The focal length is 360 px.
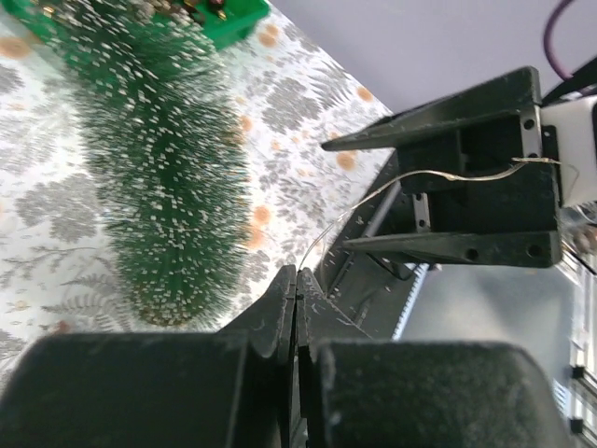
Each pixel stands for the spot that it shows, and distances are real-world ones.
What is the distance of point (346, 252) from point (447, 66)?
462mm

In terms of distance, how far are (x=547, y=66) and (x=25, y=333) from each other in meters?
0.901

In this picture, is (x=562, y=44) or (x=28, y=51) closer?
(x=28, y=51)

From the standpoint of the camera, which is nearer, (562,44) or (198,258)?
(198,258)

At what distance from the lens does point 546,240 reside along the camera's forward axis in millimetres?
199

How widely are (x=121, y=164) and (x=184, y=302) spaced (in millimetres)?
148

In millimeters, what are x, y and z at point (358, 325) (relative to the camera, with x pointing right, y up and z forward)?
(88, -147, 546)

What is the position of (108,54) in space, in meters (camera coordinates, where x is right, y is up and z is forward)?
(-0.081, 0.074, 0.153)

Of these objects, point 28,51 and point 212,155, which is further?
point 28,51

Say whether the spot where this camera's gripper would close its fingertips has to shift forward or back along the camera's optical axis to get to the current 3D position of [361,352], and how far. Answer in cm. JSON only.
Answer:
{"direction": "back", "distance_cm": 11.7}

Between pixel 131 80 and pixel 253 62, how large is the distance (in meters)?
0.588

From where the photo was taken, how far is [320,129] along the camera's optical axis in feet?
2.287

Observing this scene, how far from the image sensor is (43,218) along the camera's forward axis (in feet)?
1.382

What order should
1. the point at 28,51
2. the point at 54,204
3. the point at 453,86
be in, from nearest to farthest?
the point at 54,204
the point at 28,51
the point at 453,86

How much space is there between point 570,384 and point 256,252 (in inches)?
26.44

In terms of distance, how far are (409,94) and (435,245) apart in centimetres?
68.7

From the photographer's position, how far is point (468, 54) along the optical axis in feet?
2.349

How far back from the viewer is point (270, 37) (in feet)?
2.456

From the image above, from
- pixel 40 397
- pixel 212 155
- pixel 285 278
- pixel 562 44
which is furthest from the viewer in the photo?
pixel 562 44

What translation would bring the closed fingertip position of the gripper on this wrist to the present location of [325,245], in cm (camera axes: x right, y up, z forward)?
(4.3, -0.9, 43.9)

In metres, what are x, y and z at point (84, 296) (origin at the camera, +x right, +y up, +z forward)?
(-0.243, -0.078, 0.406)

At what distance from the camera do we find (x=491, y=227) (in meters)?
0.229

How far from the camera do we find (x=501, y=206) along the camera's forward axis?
8.80 inches

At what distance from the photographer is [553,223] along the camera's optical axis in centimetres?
20.3

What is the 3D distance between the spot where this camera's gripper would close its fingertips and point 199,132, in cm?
10.2

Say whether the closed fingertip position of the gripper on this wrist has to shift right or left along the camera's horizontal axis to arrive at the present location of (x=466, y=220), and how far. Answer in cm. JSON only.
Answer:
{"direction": "right", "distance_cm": 11.4}

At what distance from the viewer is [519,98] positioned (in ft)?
0.652
